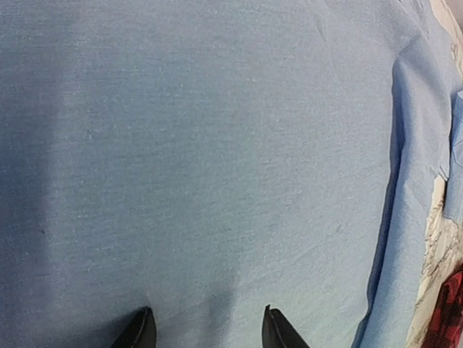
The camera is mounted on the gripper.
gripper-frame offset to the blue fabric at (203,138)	left: 2 millimeters, then up: 56 millimeters, then forward: 31 millimeters
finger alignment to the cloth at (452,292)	right: 359 millimeters, then down: 201 millimeters
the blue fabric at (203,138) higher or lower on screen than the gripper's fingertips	higher
